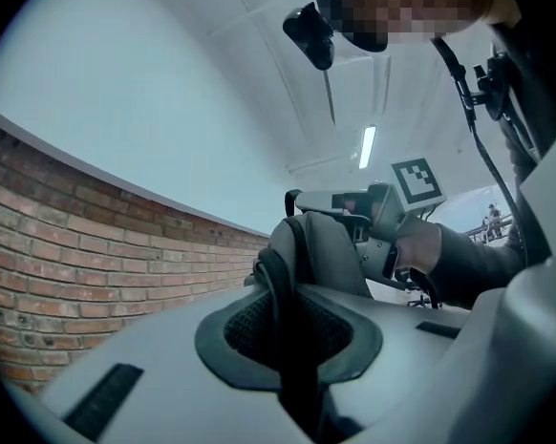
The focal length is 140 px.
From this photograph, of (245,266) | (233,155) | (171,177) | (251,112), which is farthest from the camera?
(251,112)

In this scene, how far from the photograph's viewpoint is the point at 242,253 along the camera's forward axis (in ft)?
3.812

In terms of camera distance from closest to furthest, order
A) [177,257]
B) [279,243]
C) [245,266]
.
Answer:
[279,243], [177,257], [245,266]

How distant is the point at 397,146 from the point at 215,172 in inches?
127.77

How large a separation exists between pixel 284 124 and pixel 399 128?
2.034m

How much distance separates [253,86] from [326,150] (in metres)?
1.637

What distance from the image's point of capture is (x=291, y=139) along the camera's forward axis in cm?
215.8

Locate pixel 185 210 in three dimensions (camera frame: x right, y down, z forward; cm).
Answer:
(-46.5, -5.3, 66.0)

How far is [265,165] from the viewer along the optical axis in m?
1.533

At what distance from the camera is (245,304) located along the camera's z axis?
0.076 metres

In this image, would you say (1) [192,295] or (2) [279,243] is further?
(1) [192,295]

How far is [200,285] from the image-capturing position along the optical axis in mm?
738

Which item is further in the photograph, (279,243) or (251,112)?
(251,112)

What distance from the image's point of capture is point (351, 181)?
312.1 cm

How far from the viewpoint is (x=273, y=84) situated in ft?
4.243

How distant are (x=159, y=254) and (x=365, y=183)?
154.24 inches

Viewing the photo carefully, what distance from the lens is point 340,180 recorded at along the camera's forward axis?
3.099 meters

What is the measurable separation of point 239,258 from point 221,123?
3.394 feet

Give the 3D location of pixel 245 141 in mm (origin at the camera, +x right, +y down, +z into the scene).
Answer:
(-304, -724, 1181)

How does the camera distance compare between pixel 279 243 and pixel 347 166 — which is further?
pixel 347 166

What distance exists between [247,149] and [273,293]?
1.355 m

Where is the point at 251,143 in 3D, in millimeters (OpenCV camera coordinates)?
(-265, -769, 1295)

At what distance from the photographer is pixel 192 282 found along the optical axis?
0.699m
